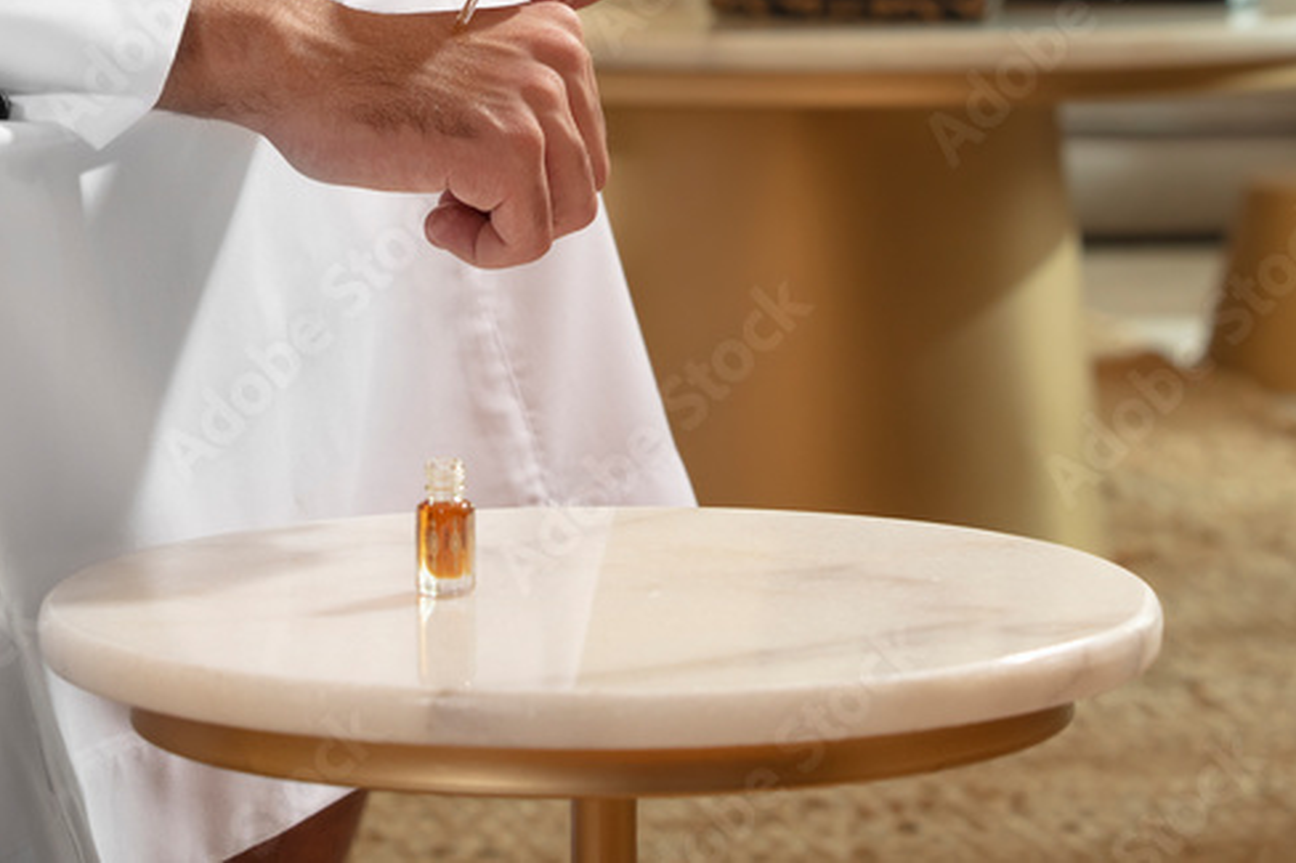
Query: Depth reading at the white marble tabletop at column 606, row 627 in centimeters? Digits only.
Result: 140
Query: Let me know the length of the white marble tabletop at column 606, row 627. Answer in centimeters. Digits only.
Result: 36
